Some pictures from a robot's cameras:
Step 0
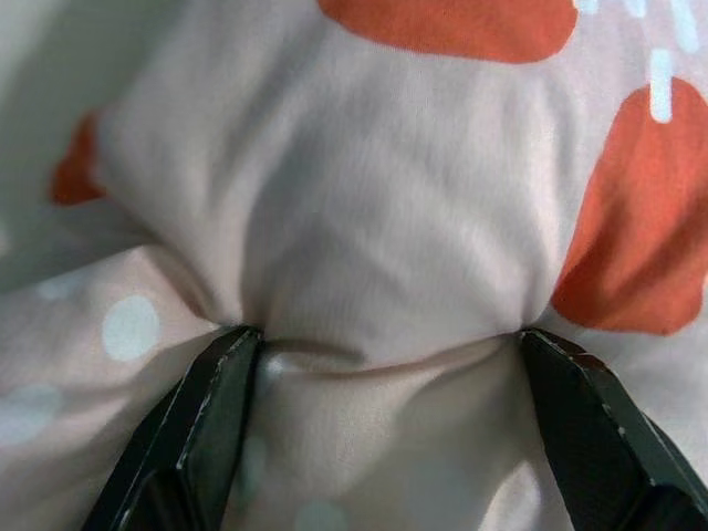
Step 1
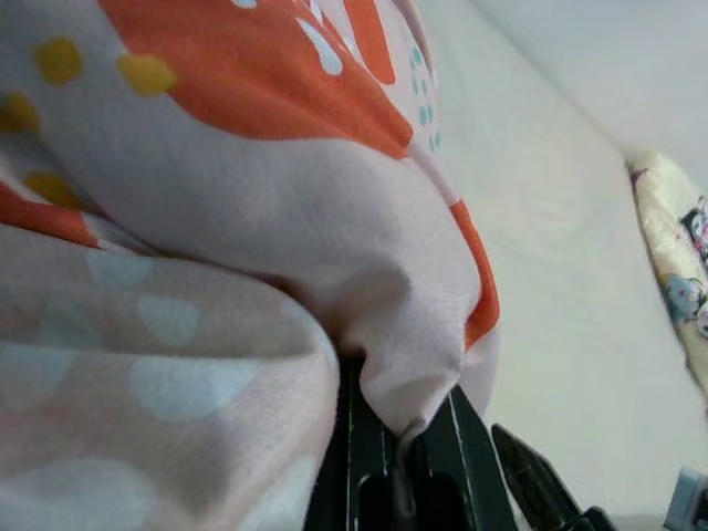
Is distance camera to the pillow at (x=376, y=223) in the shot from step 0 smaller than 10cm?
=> yep
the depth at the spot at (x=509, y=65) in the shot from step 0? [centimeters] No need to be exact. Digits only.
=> 8
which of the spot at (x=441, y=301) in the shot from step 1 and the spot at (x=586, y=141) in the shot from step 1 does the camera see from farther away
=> spot at (x=586, y=141) in the shot from step 1
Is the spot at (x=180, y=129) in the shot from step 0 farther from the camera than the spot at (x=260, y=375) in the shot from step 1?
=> yep
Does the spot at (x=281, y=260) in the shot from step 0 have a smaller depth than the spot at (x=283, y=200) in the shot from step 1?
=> nope
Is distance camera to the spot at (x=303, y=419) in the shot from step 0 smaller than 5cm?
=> nope
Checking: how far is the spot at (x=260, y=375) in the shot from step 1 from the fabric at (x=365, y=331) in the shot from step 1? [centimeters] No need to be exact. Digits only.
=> 2
